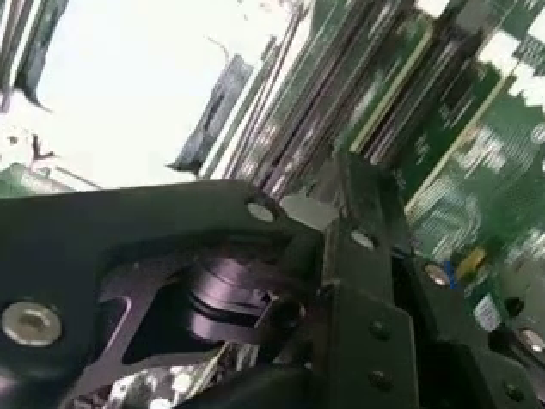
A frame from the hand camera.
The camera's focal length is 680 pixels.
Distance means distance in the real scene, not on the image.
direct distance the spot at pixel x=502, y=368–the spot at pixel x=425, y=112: 10.3 centimeters
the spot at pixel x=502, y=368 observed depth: 9.9 centimeters
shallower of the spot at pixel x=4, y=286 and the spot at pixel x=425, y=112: the spot at pixel x=4, y=286
